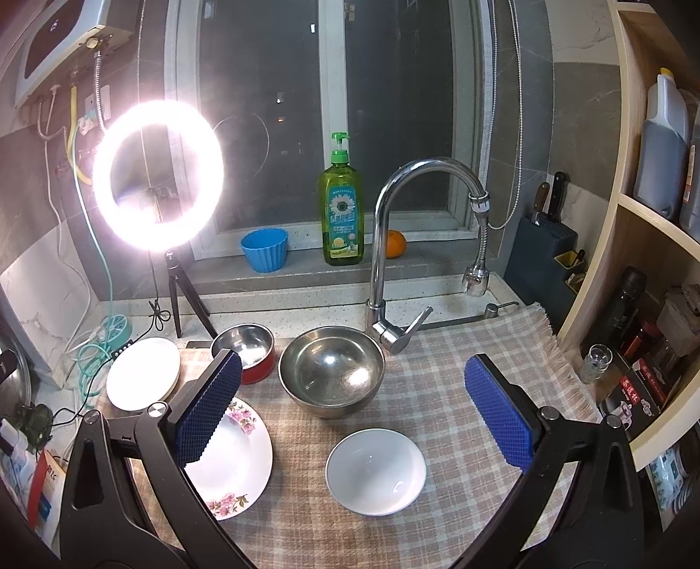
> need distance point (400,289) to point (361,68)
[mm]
Just about 523 mm.
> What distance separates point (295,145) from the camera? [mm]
Looks like 558 mm.
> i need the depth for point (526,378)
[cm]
That's 37.2 cm.
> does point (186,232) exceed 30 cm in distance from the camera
yes
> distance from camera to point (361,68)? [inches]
Close to 18.7 in.
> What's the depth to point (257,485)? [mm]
237 mm.
